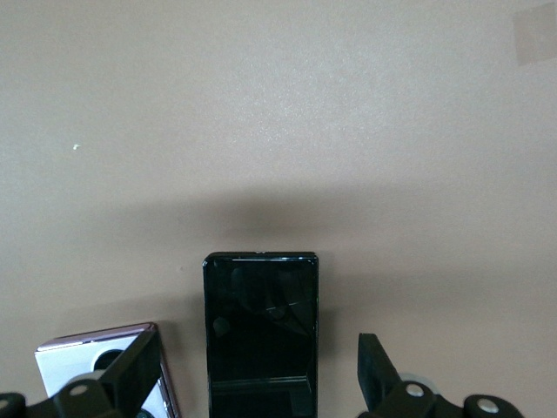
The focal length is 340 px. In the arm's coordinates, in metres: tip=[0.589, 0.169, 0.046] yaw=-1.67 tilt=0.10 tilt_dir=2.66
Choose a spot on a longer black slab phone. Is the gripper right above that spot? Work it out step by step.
Longer black slab phone: pixel (259, 293)
Going straight down, the gripper lands at: (266, 302)
Error right in the picture ≈ -0.004 m
Error up in the picture ≈ 0.005 m
Picture right, in the arm's axes = (cos(yaw), sin(yaw)) = (cos(-1.67), sin(-1.67)) = (-0.099, -0.995)
Picture up, in the arm's axes = (-sin(yaw), cos(yaw)) = (0.995, -0.099)
Move = error right * picture right + error up * picture up = -0.004 * (-0.099, -0.995) + 0.005 * (0.995, -0.099) = (0.005, 0.003) m
New position = tip + move = (0.589, 0.169) + (0.005, 0.003) = (0.594, 0.172) m
Distance to move = sqrt(0.005^2 + 0.003^2) = 0.006 m
Lined up (within 0.02 m)? 0.006 < 0.02, so yes
